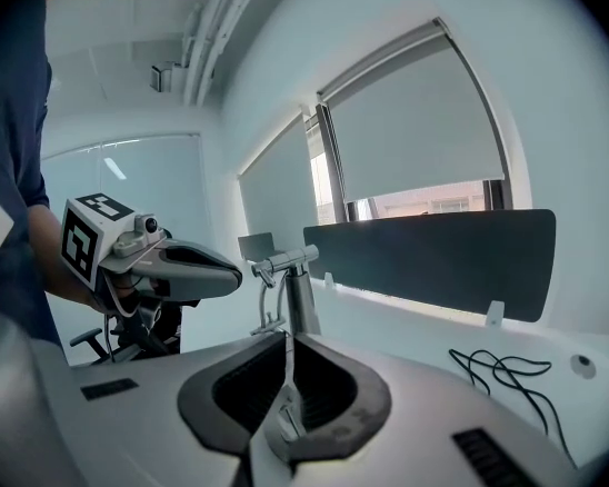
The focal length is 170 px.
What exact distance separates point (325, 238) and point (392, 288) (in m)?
0.313

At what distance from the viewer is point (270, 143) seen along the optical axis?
1.235 m

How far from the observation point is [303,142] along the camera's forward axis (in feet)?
3.135

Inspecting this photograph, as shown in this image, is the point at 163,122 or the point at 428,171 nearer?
the point at 428,171

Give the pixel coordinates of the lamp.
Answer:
(289, 275)

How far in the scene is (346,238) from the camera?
0.586 metres

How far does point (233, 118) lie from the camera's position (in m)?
1.456

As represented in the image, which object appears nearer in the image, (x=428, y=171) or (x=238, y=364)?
(x=238, y=364)

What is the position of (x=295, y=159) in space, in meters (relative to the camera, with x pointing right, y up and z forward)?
(-0.057, 0.551, 1.044)

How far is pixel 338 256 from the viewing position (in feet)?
2.075

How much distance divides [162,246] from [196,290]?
0.077 m

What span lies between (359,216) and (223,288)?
96.0cm

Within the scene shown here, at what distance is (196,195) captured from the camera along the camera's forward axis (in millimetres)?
1655

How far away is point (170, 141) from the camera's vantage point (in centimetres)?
144.7

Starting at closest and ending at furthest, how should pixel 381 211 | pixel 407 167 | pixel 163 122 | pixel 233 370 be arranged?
1. pixel 233 370
2. pixel 407 167
3. pixel 381 211
4. pixel 163 122

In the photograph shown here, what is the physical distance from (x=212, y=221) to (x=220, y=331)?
163.8 centimetres

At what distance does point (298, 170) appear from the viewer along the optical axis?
3.419 feet

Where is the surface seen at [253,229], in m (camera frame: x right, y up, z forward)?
(-0.545, 0.154, 1.764)
